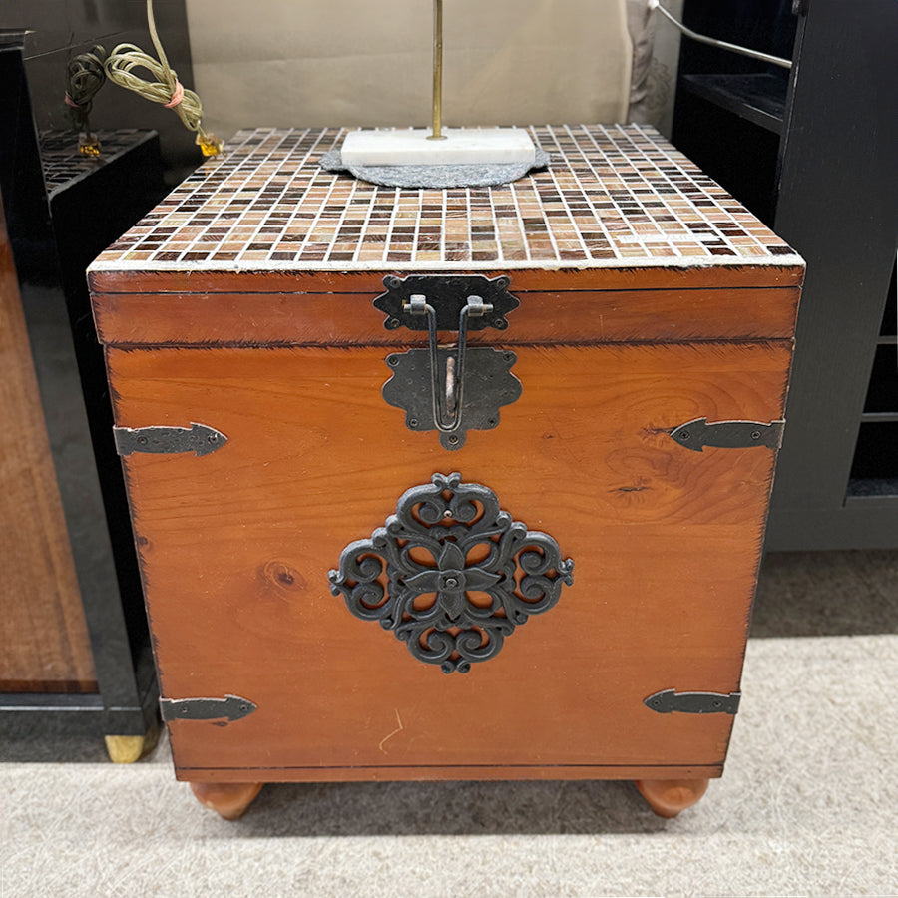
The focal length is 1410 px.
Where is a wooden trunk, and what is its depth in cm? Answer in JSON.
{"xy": [544, 455], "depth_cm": 94.9}
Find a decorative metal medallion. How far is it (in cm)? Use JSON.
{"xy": [451, 573], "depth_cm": 97.4}
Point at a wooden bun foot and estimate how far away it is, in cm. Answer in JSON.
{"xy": [672, 794], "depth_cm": 107.7}
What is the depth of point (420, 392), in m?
0.925
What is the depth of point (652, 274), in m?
0.896
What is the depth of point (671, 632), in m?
1.011
